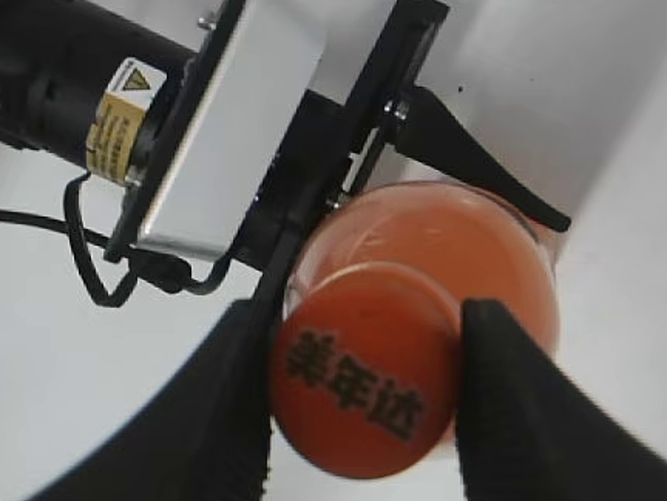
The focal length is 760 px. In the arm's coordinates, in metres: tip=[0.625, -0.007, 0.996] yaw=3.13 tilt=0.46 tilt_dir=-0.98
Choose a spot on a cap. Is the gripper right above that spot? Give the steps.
Cap: pixel (365, 390)
Going straight down, the gripper lands at: (367, 360)
Error right in the picture ≈ 0.003 m
Error up in the picture ≈ -0.001 m
Picture right, in the arm's axes = (cos(yaw), sin(yaw)) = (cos(3.13), sin(3.13)) = (-1.000, 0.012)
Picture up, in the arm's axes = (-sin(yaw), cos(yaw)) = (-0.012, -1.000)
Move = error right * picture right + error up * picture up = 0.003 * (-1.000, 0.012) + (-0.001) * (-0.012, -1.000) = (-0.003, 0.001) m
Target = tip + move = (0.625, -0.007) + (-0.003, 0.001) = (0.622, -0.006) m
Length of the move = sqrt((-0.003)^2 + 0.001^2) = 0.003 m
Lined up (within 0.02 m)? 0.003 < 0.02, so yes
